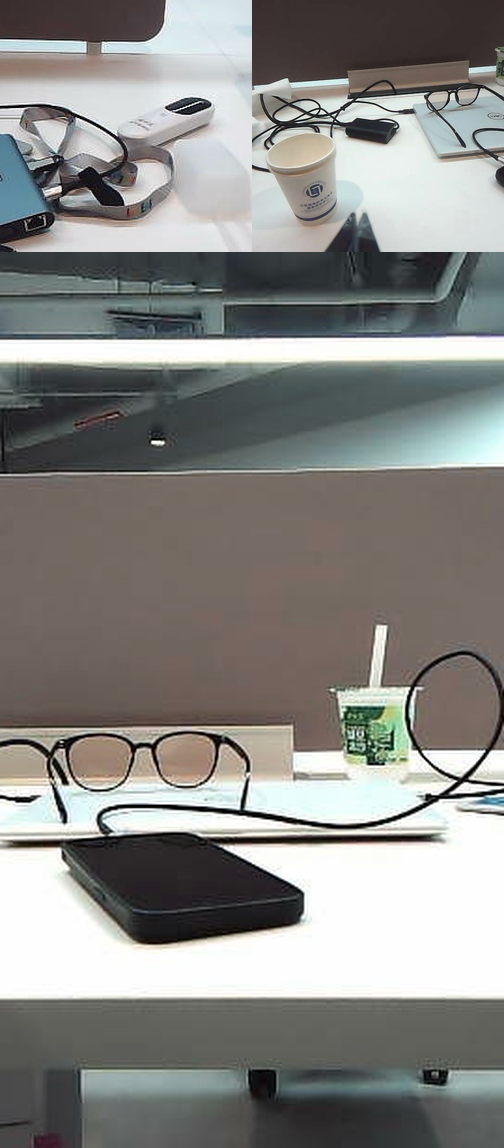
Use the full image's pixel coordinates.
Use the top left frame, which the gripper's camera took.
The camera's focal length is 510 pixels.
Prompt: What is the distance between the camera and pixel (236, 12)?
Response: 108.6 centimeters

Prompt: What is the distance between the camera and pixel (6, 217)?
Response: 36.1 centimeters

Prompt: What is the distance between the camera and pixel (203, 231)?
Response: 39.1 centimeters

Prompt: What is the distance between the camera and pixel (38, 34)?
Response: 75.9 centimeters

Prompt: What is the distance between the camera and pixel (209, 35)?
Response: 91.6 centimeters

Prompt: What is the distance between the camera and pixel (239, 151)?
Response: 51.7 centimeters

